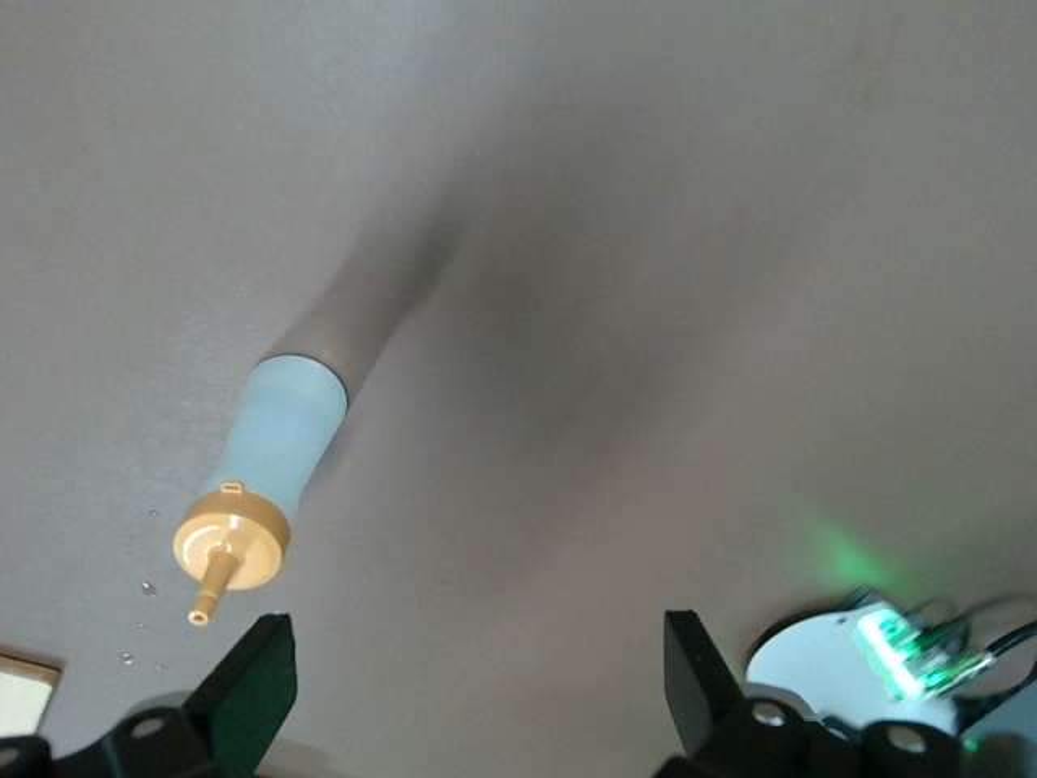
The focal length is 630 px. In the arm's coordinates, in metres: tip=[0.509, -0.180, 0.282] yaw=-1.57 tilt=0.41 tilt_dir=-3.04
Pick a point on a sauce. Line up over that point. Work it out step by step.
Sauce: at (268, 470)
Where the gripper would land: (480, 262)
Offset right in the picture ≈ -0.121 m
Offset up in the picture ≈ -0.078 m
Picture right, in the arm's axes = (cos(yaw), sin(yaw)) = (cos(-1.57), sin(-1.57)) = (0.001, -1.000)
Picture up, in the arm's axes = (-sin(yaw), cos(yaw)) = (1.000, 0.001)
Move = offset right × picture right + offset up × picture up = -0.121 × (0.001, -1.000) + (-0.078) × (1.000, 0.001) = (-0.078, 0.121) m
New position = tip + move = (0.509, -0.180) + (-0.078, 0.121) = (0.431, -0.059) m
Distance to move = √((-0.078)² + 0.121²) = 0.144 m
Lined up already (within 0.02 m)? 0.144 ≥ 0.02, so no
